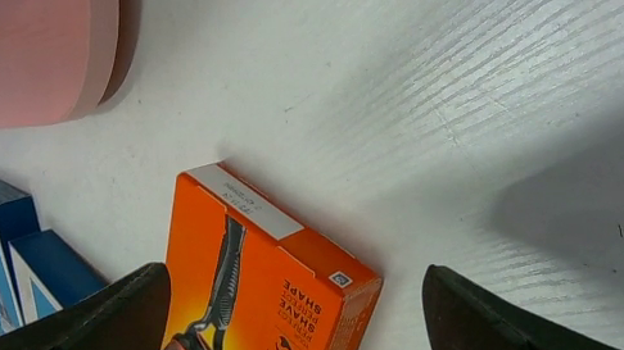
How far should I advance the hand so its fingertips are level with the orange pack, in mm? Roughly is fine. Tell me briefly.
Roughly 18 mm.

